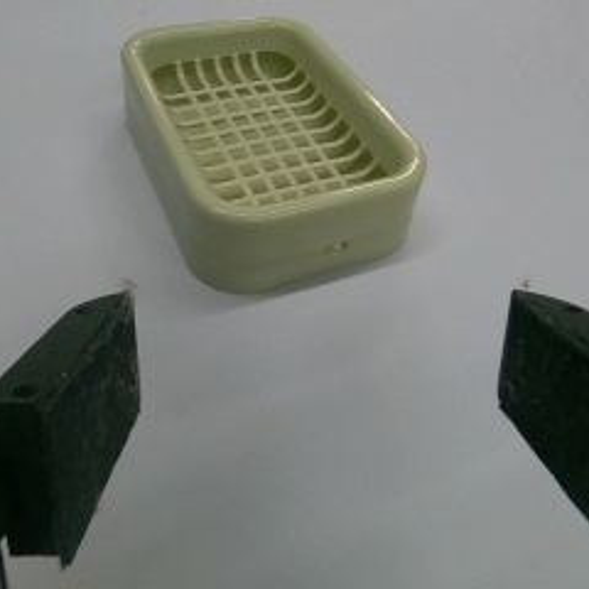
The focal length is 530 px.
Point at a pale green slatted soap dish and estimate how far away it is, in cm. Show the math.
Location: (285, 163)
Edges: (150, 176), (384, 110)
Size in the image = √((384 − 150)² + (176 − 110)²) = 243 px
Real size ≈ 9.0 cm
Distance = focal length × real size ÷ size in the image = 530 × 9.0 ÷ 243 = 19.6 cm
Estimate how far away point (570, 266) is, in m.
0.202
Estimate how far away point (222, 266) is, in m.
0.172
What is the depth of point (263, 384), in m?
0.160
